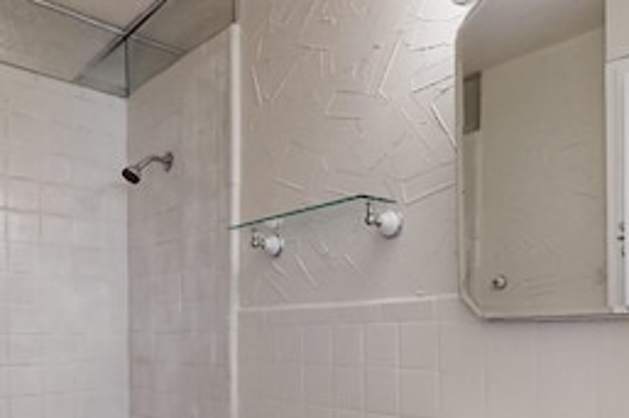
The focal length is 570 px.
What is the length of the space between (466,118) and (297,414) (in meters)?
0.84

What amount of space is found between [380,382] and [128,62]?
5.72 feet

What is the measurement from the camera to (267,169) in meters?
1.70

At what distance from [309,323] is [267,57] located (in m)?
0.78

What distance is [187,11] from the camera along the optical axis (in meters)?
2.13

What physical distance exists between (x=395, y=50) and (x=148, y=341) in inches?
55.7

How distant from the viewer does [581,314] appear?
0.93 meters

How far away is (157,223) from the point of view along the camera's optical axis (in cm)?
219

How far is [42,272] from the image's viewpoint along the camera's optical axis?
2.15m

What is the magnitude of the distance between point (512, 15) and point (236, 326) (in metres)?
1.09

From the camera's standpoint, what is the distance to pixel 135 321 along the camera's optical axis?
2.25 m

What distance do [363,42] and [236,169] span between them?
568mm

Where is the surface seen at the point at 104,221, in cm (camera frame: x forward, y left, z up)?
(233, 81, -9)

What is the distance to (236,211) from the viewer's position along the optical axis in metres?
1.78

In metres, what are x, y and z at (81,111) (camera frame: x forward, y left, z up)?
(2.37, 0.88, 0.33)

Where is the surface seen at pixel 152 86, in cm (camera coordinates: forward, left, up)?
(231, 59, 41)

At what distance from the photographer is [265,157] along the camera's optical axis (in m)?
1.72

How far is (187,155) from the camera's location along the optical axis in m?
2.08
